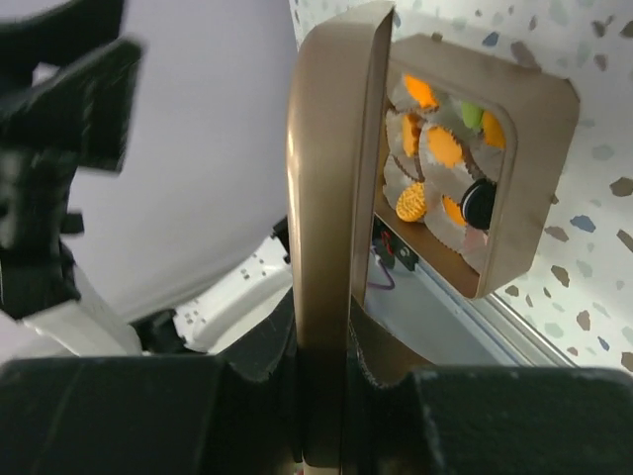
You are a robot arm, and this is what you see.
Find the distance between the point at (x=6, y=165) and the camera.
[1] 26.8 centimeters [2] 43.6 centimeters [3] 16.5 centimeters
[1] 26.8 centimeters
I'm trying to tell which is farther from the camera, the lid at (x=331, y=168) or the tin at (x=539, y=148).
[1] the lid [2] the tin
[2] the tin
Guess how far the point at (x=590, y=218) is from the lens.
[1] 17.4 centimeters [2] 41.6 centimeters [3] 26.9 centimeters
[3] 26.9 centimeters
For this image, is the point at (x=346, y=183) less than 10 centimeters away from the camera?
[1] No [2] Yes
[2] Yes
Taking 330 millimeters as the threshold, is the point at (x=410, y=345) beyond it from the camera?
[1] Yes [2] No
[1] Yes
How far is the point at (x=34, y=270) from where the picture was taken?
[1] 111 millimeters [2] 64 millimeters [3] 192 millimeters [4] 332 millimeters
[4] 332 millimeters
